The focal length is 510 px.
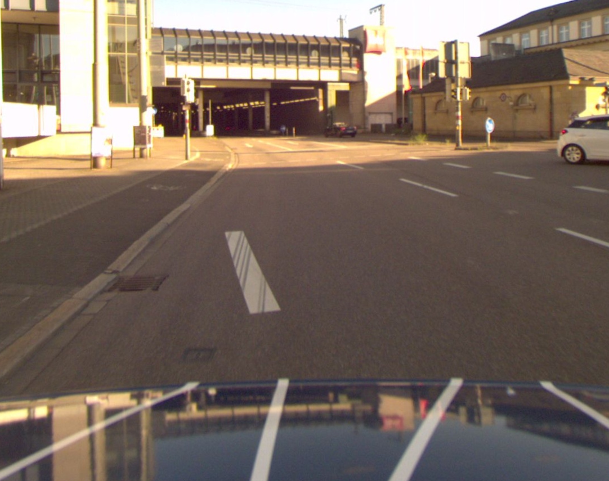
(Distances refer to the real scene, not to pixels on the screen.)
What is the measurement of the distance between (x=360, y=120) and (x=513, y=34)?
28.6 m

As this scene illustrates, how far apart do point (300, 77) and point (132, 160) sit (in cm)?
3306

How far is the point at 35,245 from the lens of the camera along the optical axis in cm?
676

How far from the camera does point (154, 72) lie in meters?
18.8

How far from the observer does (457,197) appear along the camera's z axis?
1042cm

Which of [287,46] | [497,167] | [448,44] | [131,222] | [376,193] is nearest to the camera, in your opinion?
[131,222]

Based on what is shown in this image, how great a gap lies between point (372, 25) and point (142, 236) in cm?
4949

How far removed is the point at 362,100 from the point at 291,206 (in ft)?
148

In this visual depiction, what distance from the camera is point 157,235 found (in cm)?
750

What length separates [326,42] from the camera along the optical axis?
161 ft

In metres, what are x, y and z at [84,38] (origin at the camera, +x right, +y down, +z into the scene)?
(-9.58, -8.59, 20.42)

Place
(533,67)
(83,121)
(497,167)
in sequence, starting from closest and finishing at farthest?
(497,167) < (83,121) < (533,67)

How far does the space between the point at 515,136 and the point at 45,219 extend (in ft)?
107

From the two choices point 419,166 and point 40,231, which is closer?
point 40,231

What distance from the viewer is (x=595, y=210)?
28.5 ft

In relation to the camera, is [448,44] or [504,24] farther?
[504,24]

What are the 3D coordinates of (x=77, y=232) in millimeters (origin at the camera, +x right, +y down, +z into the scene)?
(-3380, -140, 7589)

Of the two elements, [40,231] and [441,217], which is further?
[441,217]

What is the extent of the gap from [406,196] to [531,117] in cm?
2687

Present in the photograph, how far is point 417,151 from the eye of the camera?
23.4 m

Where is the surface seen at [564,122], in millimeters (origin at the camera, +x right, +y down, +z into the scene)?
(15694, -7228, 31047)

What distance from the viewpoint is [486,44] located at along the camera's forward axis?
69658 mm

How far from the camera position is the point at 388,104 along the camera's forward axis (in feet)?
174
